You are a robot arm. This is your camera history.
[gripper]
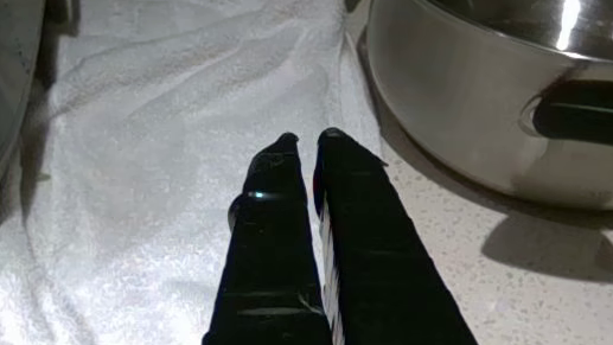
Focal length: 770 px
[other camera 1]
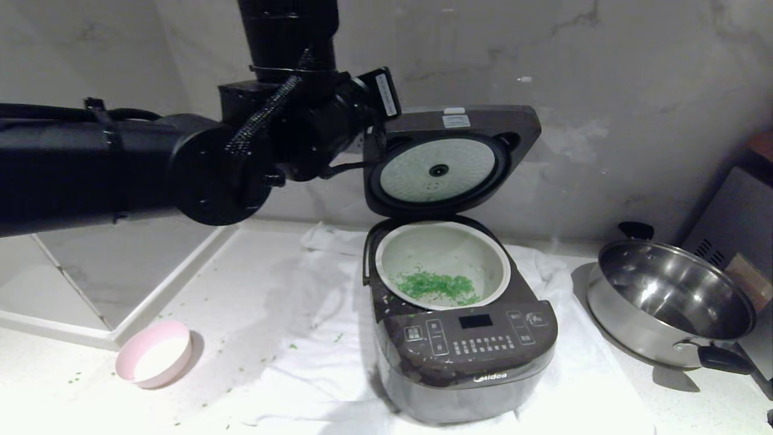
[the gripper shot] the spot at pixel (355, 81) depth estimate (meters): 0.43
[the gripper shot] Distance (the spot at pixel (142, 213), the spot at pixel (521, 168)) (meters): 0.18
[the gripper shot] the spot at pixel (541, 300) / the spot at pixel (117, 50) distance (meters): 0.27
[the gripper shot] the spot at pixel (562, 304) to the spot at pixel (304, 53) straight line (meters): 0.21
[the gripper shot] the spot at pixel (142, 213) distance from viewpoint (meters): 0.36
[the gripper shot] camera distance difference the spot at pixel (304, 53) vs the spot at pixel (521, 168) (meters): 0.10
